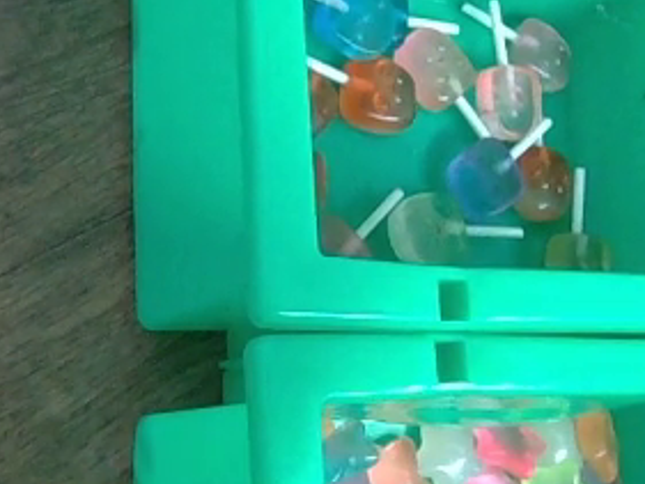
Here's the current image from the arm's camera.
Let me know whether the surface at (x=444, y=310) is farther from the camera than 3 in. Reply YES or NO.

YES

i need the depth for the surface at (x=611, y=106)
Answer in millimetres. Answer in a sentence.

From the lens, the surface at (x=611, y=106) is about 274 mm away.

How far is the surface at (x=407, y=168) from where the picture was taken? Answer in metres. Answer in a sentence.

Relative to the camera, the surface at (x=407, y=168) sits at a depth of 0.248 m.

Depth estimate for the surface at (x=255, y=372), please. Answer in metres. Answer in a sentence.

The camera sees the surface at (x=255, y=372) at a depth of 0.130 m.

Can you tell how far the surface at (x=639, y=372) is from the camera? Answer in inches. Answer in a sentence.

The surface at (x=639, y=372) sits 6.7 in from the camera.

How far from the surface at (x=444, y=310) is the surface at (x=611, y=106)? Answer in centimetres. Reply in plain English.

Straight-line distance, the surface at (x=611, y=106) to the surface at (x=444, y=310): 14.9 cm.

